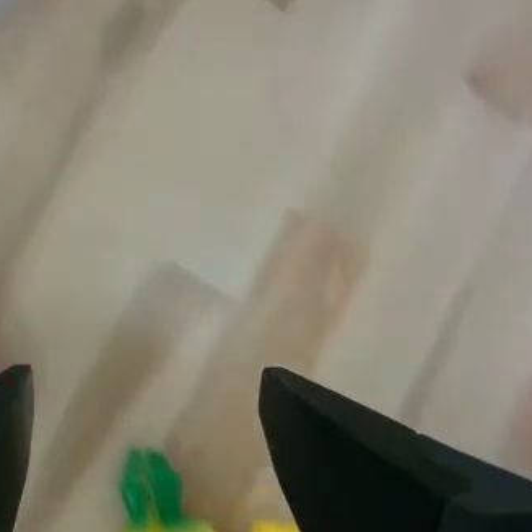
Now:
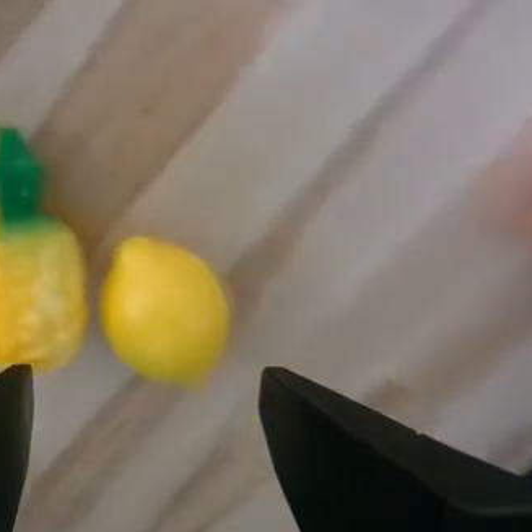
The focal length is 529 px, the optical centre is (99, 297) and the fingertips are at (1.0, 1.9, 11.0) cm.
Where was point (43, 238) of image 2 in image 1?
out of view
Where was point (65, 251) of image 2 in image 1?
out of view
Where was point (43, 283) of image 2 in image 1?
out of view
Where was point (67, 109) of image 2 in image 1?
[185, 426]
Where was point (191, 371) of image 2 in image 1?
out of view
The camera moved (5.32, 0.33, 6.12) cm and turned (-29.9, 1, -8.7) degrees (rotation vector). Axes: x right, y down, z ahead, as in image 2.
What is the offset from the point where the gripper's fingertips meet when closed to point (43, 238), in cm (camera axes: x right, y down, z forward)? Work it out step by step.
Match in image 1: out of view, so can't triangulate
Depth by eye ≈ 18.9 cm
Right of the camera = (x - centre x) * depth / focal length = (43 - 99) * 18.9 / 529 = -2.0 cm
Down from the camera = (y - centre y) * depth / focal length = (238 - 297) * 18.9 / 529 = -2.1 cm
Offset = (right, down, depth) - fingertips = (-2.0, -2.1, 18.9) - (1.0, 1.9, 11.0) = (-3.0, -4.0, 7.9) cm
Would the fingertips close on that exact spot? no
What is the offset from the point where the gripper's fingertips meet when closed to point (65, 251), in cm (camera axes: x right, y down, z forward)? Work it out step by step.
Match in image 1: out of view, so can't triangulate
Depth by eye ≈ 19.5 cm
Right of the camera = (x - centre x) * depth / focal length = (65 - 99) * 19.5 / 529 = -1.3 cm
Down from the camera = (y - centre y) * depth / focal length = (251 - 297) * 19.5 / 529 = -1.7 cm
Offset = (right, down, depth) - fingertips = (-1.3, -1.7, 19.5) - (1.0, 1.9, 11.0) = (-2.3, -3.6, 8.5) cm
Would the fingertips close on that exact spot? no
